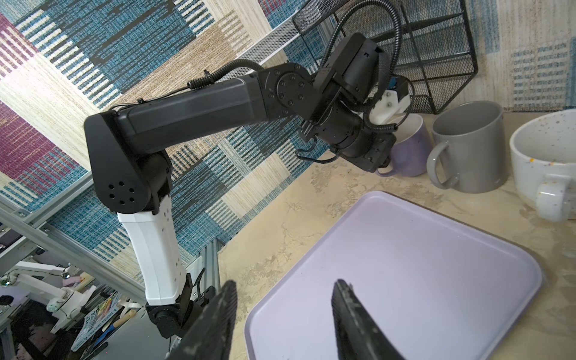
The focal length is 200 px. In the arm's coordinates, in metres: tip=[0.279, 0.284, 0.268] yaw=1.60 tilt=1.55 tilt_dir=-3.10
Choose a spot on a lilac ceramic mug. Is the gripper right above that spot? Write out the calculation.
Lilac ceramic mug: pixel (410, 146)
Where the gripper would land: below the image
Gap right in the image ~ 0.178 m
Gap up in the image ~ 0.290 m
Image right, in the arm's axes = (cos(yaw), sin(yaw)) = (cos(1.60), sin(1.60)) = (-0.029, 1.000)
Image up, in the arm's axes = (-sin(yaw), cos(yaw)) = (-1.000, -0.029)
Move = gap right * image right + gap up * image up = 0.178 * (-0.029, 1.000) + 0.290 * (-1.000, -0.029) = (-0.295, 0.170) m
Goal = tip + move = (0.279, 0.284) + (-0.295, 0.170) = (-0.016, 0.454) m
Length of the move = sqrt((-0.295)**2 + 0.170**2) = 0.340 m
Lined up (within 0.02 m)? 0.340 >= 0.02, so no
